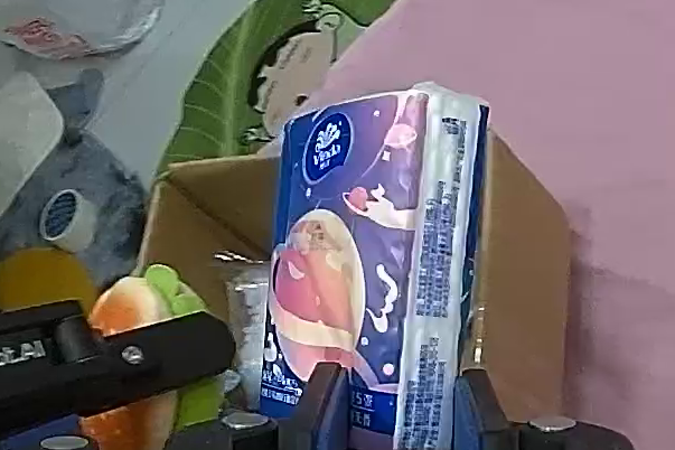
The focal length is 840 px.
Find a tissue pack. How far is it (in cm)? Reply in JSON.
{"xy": [381, 274], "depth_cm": 13.9}
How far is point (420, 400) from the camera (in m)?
0.136
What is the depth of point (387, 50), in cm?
43.6
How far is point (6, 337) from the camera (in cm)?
15.1
